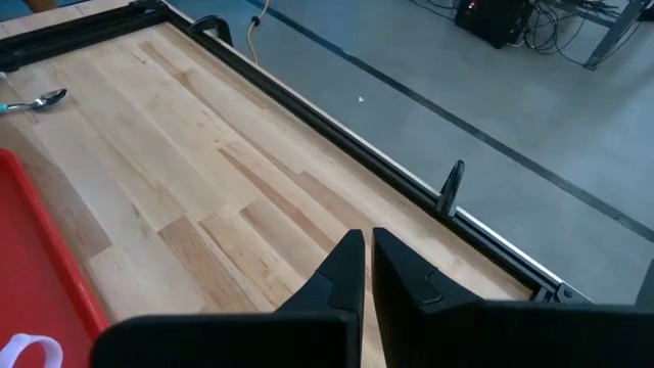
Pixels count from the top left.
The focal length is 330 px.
Work out how far the point at x=566, y=29 is from the point at x=316, y=70. Report lengths in meters. Answer in a sentence.
The distance is about 2.09 m.
Estimate the distance between the camera and the point at x=599, y=96. Report lengths in meters. Tell me briefly.
Estimated at 2.20 m.
From this vantage point, how far off is the point at x=566, y=29 (meters)? Answer in a sentence.
I'd say 2.63 m.
the point at x=316, y=70 further than 3 m from cam
No
